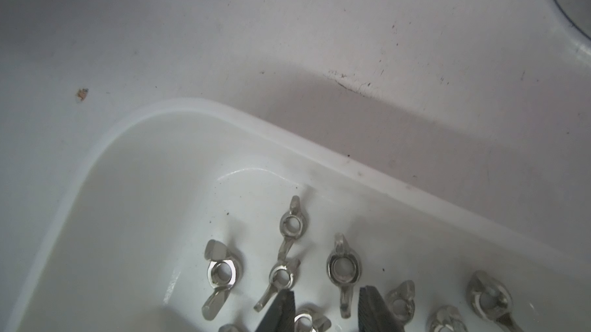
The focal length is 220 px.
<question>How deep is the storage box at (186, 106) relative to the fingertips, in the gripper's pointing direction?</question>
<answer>around 2.4 cm</answer>
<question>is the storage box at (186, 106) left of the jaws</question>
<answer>yes</answer>
